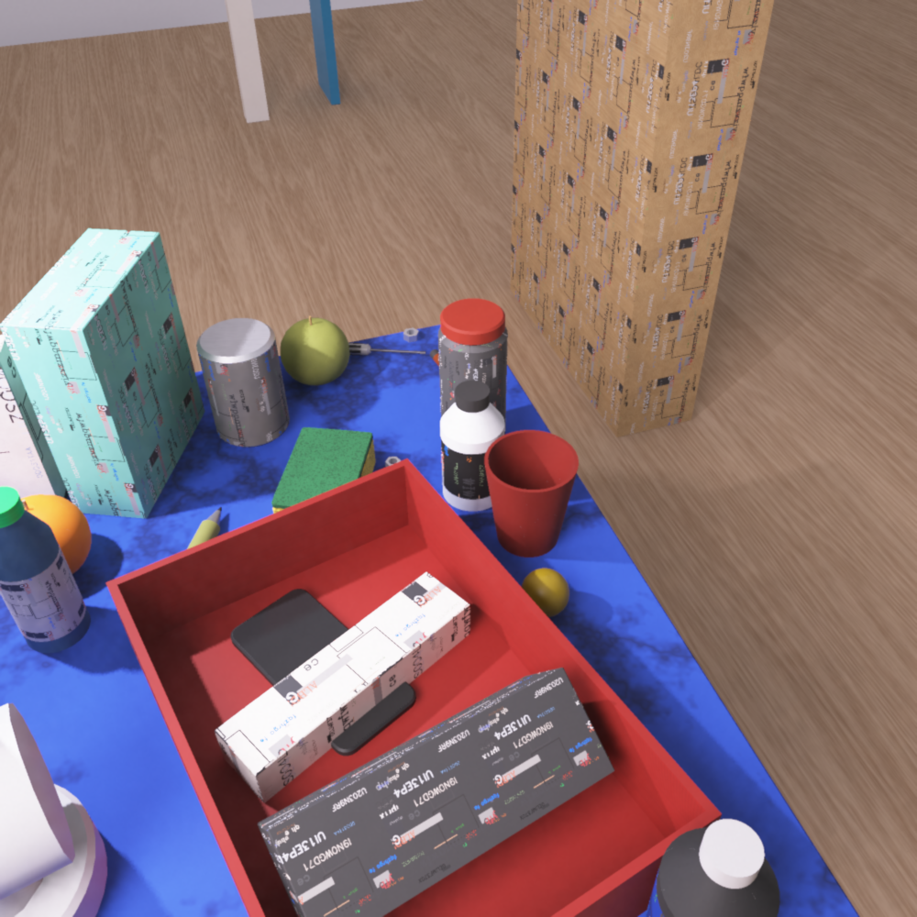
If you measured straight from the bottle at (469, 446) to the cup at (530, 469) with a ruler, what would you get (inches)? 2.4 inches
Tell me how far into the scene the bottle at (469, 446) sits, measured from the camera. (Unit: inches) 31.1 inches
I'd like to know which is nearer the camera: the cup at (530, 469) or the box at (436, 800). the box
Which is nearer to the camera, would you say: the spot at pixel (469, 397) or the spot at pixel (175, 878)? the spot at pixel (175, 878)
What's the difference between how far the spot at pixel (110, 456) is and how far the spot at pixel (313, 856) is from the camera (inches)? 10.9 inches
